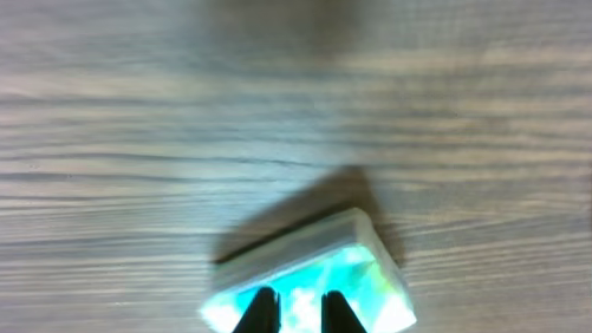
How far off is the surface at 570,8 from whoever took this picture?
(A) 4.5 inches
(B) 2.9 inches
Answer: A
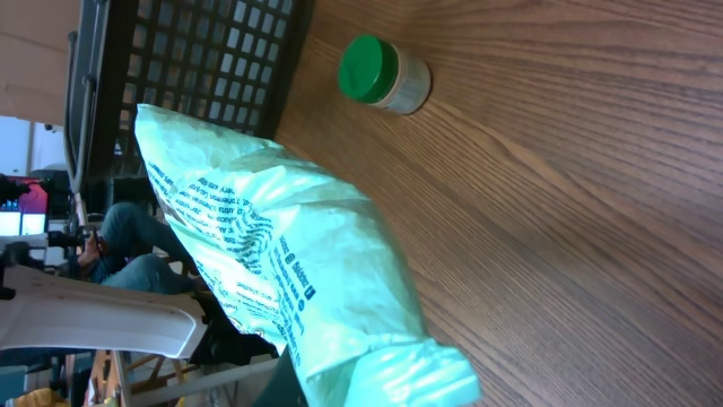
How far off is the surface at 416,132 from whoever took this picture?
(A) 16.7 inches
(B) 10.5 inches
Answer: A
